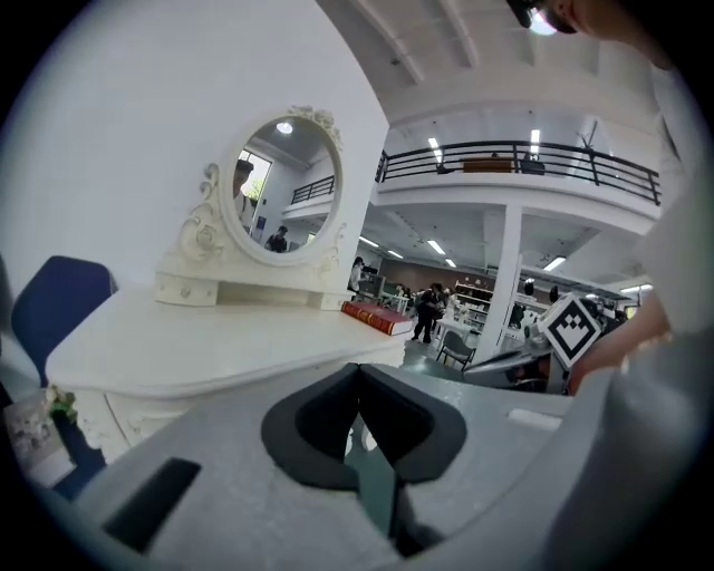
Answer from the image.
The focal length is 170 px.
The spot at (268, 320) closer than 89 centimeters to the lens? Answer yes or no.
yes

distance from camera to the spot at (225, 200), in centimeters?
42.9 centimeters

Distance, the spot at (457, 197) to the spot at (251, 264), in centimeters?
287.1 centimeters

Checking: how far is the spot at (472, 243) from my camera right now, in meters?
4.104 meters

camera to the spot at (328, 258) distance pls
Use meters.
0.799 meters

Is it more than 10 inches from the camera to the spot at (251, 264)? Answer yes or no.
yes

